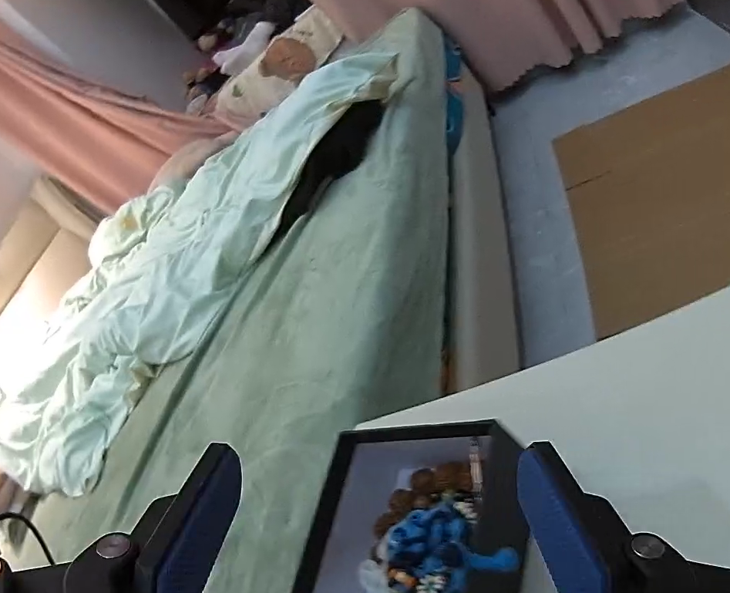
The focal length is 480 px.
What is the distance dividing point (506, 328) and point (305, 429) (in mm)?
433

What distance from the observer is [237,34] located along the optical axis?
7.065ft

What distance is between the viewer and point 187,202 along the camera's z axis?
47.62 inches

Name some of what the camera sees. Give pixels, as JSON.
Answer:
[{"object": "black cable", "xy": [35, 538]}]

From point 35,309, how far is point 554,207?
2143 millimetres

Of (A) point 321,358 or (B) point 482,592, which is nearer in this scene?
(B) point 482,592

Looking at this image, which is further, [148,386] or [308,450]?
[148,386]

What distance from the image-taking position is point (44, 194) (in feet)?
6.63

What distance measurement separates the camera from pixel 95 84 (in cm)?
163.2

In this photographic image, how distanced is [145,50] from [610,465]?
250.9cm

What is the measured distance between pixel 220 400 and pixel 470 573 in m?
0.43

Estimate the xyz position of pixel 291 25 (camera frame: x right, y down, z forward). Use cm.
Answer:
(-27.7, -102.2, 156.4)

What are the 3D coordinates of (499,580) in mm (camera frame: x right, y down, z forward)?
(60, 127, 181)

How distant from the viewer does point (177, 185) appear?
4.519 feet

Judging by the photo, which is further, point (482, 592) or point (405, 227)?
point (405, 227)

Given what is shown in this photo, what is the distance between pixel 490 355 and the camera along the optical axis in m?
0.62

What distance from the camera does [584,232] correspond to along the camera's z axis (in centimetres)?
92.0

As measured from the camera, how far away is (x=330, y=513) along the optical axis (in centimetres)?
24.8
